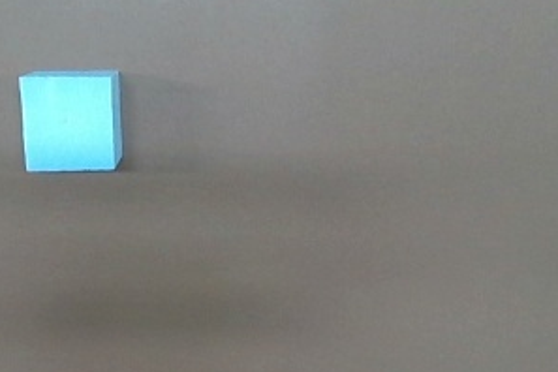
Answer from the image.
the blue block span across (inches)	2.6
